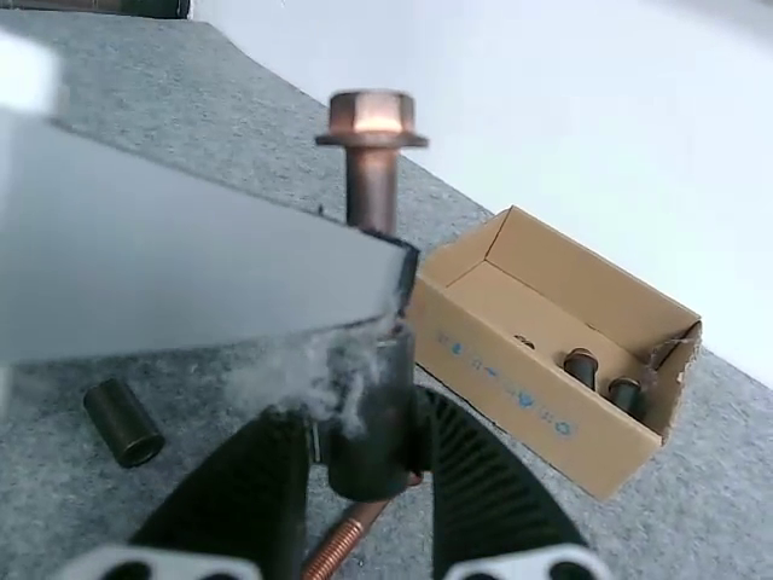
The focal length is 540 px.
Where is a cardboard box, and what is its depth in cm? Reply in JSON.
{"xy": [513, 278], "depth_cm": 41.8}
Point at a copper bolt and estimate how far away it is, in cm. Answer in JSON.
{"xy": [358, 518], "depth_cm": 21.8}
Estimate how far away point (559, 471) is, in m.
0.281
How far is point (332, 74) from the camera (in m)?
0.570
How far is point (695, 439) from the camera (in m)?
0.339
